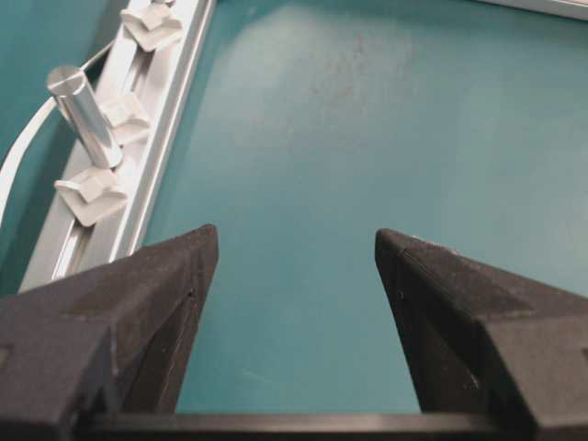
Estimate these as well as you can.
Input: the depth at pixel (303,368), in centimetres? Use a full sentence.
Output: The range from the camera to pixel (303,368) is 22.7 cm.
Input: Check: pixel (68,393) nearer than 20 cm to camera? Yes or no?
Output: yes
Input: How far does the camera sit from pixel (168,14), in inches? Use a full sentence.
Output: The depth of pixel (168,14) is 9.6 in.
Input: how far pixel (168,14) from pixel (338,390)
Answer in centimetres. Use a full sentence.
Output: Pixel (168,14) and pixel (338,390) are 16.8 cm apart.
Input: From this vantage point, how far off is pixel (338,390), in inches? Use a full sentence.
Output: The distance between the lens and pixel (338,390) is 8.8 in.
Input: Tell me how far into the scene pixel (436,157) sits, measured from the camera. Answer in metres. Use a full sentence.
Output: Measured from the camera, pixel (436,157) is 0.263 m away.
